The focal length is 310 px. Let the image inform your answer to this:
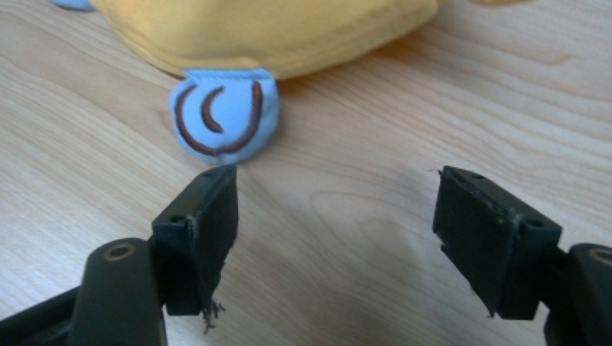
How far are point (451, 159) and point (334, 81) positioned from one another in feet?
0.203

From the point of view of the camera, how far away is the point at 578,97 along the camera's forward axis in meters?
0.145

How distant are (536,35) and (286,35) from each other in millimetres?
144

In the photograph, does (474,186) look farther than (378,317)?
No

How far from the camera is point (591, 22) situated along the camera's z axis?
164mm

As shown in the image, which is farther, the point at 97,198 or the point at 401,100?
the point at 401,100

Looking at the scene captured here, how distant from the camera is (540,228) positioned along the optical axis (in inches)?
2.48

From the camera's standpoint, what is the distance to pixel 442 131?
136mm

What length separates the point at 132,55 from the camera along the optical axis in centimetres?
15.0

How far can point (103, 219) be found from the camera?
117mm

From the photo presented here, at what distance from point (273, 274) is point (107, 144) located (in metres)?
0.088

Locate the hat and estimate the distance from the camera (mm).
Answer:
[276, 29], 94 mm

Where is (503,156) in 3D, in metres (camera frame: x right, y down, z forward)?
(0.083, -0.007, 0.132)

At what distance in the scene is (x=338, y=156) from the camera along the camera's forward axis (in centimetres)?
13.0

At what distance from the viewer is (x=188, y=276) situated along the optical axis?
6.6 cm

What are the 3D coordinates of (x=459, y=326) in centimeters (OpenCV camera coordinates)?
(5.2, 5.2, 10.6)

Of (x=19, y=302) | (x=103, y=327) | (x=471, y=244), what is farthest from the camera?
(x=19, y=302)

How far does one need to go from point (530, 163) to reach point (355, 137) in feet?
0.243
